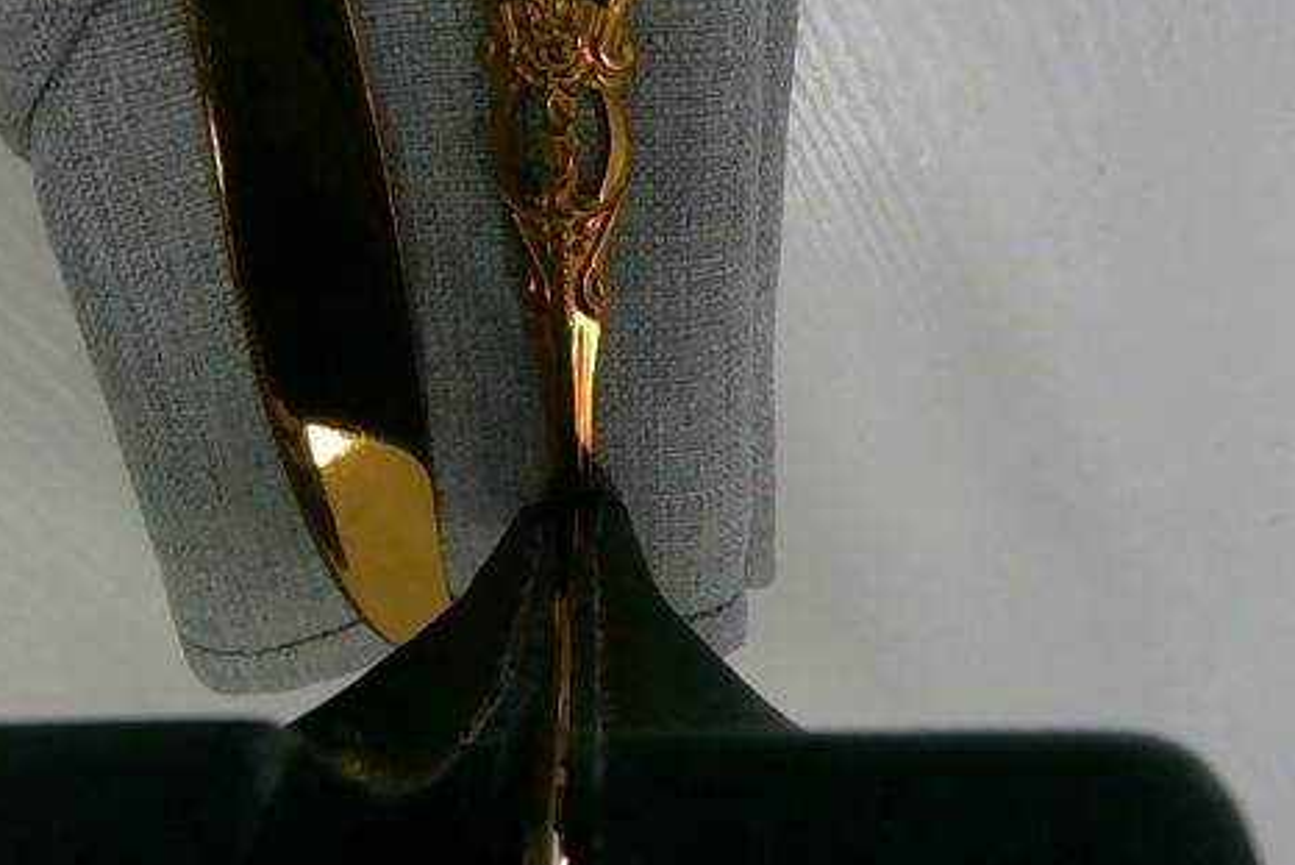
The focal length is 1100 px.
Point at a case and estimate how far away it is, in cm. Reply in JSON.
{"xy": [693, 265], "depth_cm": 13.0}
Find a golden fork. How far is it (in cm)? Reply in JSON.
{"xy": [557, 73], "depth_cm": 11.6}
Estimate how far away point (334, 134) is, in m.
0.120
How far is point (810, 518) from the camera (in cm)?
19.2
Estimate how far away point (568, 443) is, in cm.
13.8
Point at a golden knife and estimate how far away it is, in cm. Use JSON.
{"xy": [309, 349], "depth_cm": 13.4}
